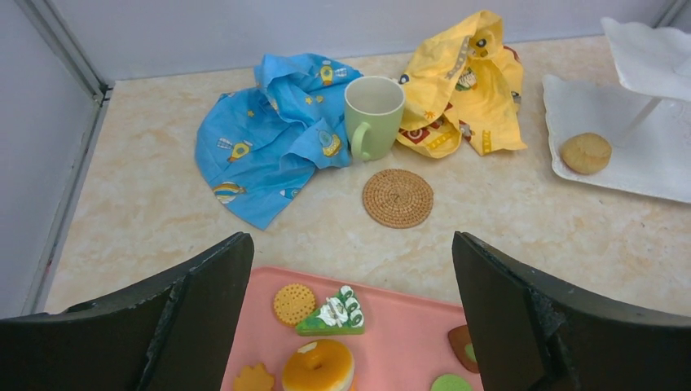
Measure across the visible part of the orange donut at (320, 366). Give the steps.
Real size ≈ 6.7 cm
Edges: (285, 364), (354, 364)
Size in pixels = 354 − 285 = 69 px
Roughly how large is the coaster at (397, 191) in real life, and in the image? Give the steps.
Real size ≈ 9.8 cm
Edges: (363, 198), (433, 198)
Size in pixels = 433 − 363 = 70 px
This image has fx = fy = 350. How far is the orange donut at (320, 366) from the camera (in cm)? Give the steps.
Depth = focal length × real size ÷ size in pixels = 350 × 6.7 ÷ 69 = 34.0 cm
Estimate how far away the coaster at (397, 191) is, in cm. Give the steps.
Depth = focal length × real size ÷ size in pixels = 350 × 9.8 ÷ 70 = 49.0 cm
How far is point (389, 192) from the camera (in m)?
0.495
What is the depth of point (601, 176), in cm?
51.5
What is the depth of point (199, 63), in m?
0.669
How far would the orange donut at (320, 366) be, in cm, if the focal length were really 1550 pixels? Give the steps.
Depth = focal length × real size ÷ size in pixels = 1550 × 6.7 ÷ 69 = 150.5 cm
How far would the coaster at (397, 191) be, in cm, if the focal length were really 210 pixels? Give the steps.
Depth = focal length × real size ÷ size in pixels = 210 × 9.8 ÷ 70 = 29.4 cm
